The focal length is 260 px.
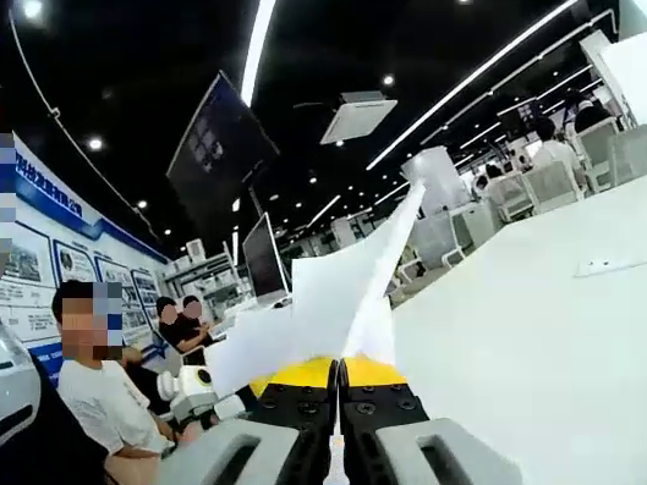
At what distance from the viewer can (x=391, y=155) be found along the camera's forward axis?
528.9 cm

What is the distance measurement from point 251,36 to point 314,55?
106.3 centimetres

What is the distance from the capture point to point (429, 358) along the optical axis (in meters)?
0.330

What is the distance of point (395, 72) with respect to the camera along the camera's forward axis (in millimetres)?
2826

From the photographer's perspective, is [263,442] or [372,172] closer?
[263,442]

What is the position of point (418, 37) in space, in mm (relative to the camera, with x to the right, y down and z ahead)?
(1094, -2461, 2179)

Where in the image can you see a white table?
[581, 350]

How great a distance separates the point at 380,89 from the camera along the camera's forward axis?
3.147 m

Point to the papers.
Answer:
[349,295]

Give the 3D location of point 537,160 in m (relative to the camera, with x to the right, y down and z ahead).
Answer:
(1.796, -0.703, 1.533)

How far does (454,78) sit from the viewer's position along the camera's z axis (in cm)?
318.6

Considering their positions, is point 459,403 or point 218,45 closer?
point 459,403

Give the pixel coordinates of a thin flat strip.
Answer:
(640, 257)

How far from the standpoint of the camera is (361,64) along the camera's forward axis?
251.4 centimetres

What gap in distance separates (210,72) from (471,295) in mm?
2633

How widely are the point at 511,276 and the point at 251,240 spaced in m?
0.801

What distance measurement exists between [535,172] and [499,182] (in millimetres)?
1462

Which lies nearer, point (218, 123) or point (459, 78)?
point (218, 123)

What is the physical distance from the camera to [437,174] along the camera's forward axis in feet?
18.708

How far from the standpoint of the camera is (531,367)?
0.598 feet
